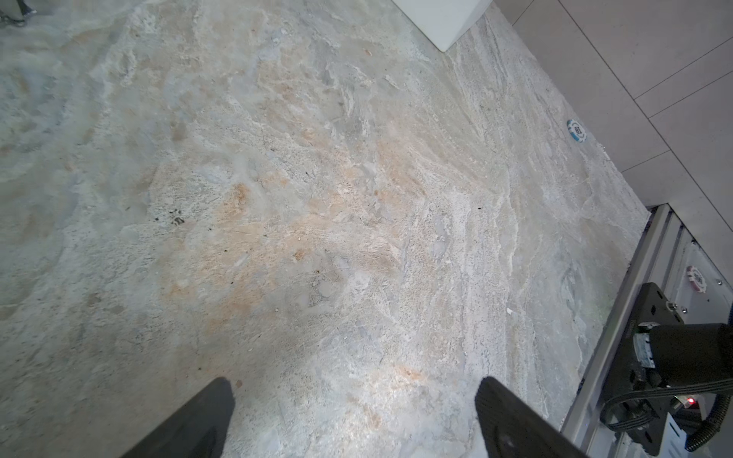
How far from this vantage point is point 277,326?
0.559ft

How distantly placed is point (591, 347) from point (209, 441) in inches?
14.26

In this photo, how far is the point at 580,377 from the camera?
0.848 feet

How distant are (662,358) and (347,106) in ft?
1.33

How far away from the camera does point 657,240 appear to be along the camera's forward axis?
40.0cm

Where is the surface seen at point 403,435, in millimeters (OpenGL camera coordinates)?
(31, -128, -178)

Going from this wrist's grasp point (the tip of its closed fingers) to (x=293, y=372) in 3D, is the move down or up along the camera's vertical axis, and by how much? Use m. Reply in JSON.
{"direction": "down", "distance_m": 0.031}

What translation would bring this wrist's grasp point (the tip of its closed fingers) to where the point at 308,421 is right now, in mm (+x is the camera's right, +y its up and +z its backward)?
(-31, -57, -65)

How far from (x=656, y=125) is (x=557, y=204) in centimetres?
26.0

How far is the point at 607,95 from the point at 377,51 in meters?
0.41

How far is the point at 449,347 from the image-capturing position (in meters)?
0.21

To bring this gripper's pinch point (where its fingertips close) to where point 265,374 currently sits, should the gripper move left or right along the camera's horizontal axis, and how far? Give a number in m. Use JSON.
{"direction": "left", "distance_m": 0.058}

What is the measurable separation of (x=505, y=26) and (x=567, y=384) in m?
0.50

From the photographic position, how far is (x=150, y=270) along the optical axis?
15.5 cm

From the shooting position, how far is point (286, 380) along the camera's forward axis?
0.16 m

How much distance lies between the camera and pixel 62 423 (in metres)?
0.12

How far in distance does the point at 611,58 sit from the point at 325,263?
0.55 m

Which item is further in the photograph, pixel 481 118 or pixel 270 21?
pixel 481 118

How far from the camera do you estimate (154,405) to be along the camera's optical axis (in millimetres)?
138

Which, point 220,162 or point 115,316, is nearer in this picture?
point 115,316

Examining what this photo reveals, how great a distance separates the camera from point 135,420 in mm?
133

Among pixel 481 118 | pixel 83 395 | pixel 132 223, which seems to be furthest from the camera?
pixel 481 118

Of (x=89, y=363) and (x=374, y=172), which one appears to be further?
(x=374, y=172)

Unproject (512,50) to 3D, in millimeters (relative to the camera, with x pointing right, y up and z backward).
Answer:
(250, 283, -414)

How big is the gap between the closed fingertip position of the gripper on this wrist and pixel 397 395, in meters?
0.11

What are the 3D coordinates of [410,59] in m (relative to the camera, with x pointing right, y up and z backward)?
(0.063, 0.198, -0.304)

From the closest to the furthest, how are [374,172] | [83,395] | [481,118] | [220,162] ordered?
[83,395]
[220,162]
[374,172]
[481,118]
